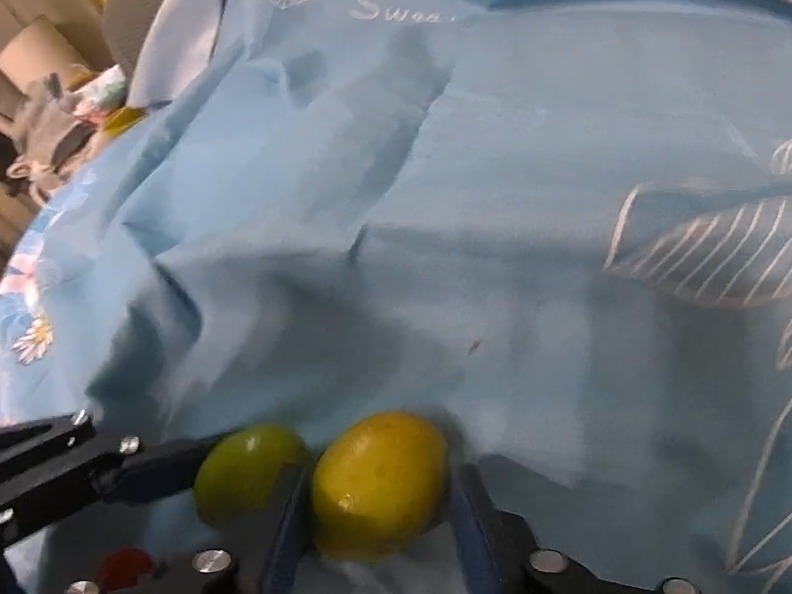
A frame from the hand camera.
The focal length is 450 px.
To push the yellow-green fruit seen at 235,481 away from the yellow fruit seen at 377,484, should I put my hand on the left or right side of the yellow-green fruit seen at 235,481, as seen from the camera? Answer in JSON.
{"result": "right"}
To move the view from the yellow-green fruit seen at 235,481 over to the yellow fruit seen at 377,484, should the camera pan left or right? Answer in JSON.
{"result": "right"}
